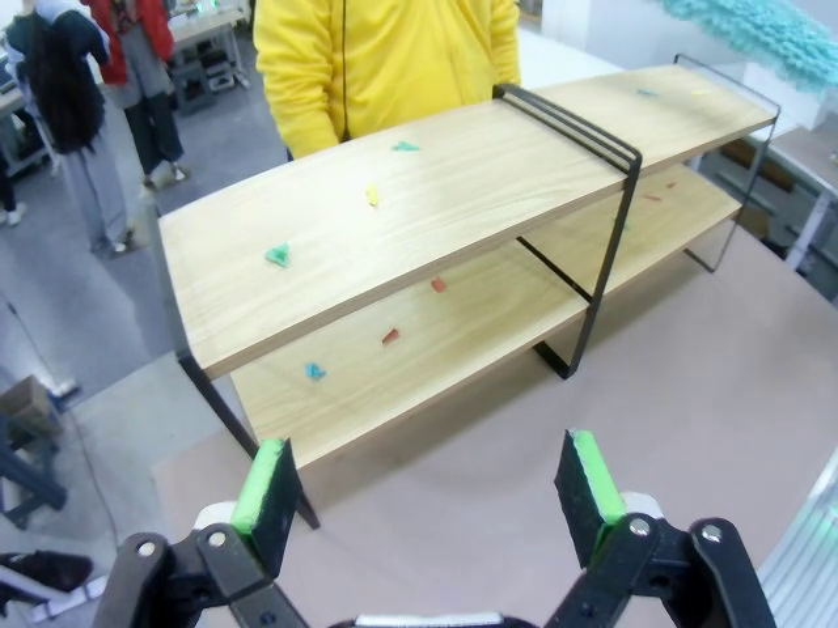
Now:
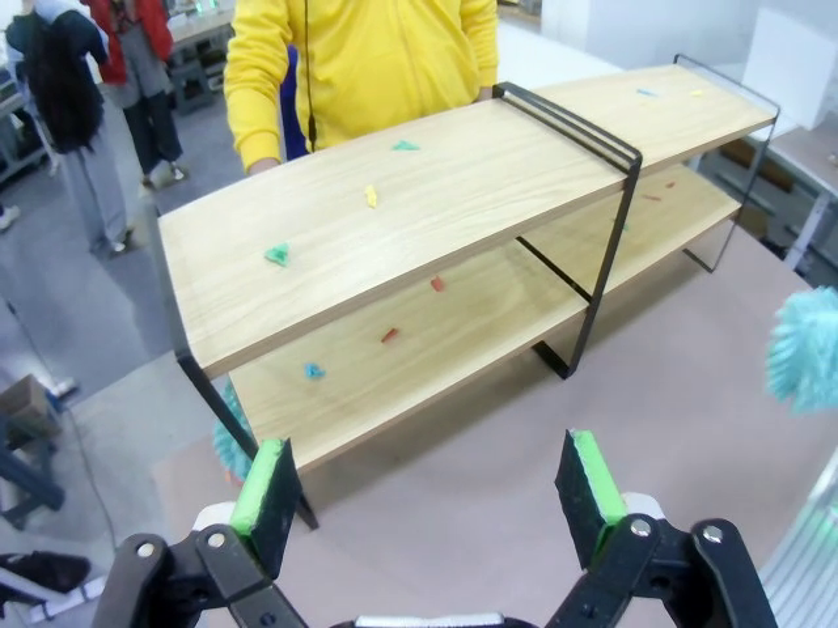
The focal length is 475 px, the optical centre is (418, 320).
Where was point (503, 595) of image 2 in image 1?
[502, 595]
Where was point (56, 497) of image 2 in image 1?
[59, 497]
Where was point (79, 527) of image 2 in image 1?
[81, 527]
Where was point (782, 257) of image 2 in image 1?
[783, 257]
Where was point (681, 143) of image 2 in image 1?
[681, 143]
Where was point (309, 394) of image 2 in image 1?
[310, 394]
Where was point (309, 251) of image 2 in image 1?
[310, 252]
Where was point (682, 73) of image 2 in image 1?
[683, 73]
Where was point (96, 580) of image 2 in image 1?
[98, 579]
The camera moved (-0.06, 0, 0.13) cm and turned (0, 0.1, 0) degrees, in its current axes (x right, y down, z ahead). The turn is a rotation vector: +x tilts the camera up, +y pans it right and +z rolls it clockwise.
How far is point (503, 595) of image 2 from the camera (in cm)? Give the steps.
In image 1: (502, 595)
Lens distortion: too large to triangulate
Depth by eye ≈ 47.6 cm
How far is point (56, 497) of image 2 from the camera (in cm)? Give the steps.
In image 1: (59, 497)
Lens distortion: too large to triangulate
Depth by eye ≈ 129.1 cm
